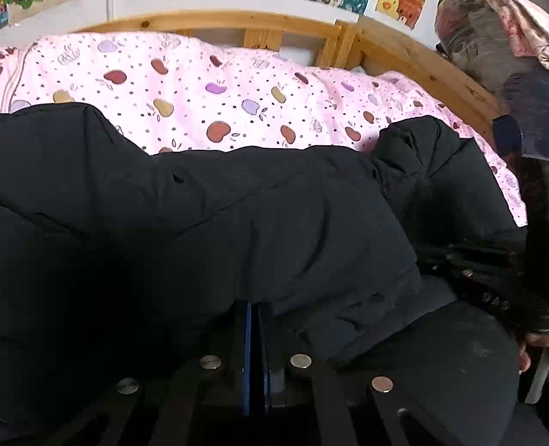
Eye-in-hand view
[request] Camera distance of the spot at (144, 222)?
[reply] I'd estimate 0.111 metres.
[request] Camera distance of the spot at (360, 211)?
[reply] I'd estimate 0.146 metres.
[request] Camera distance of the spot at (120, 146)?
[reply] I'd estimate 0.118 metres.
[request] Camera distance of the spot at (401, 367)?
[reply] I'd estimate 0.107 metres.
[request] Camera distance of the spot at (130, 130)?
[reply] I'd estimate 0.168 metres.
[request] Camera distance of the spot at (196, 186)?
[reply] I'd estimate 0.125 metres.
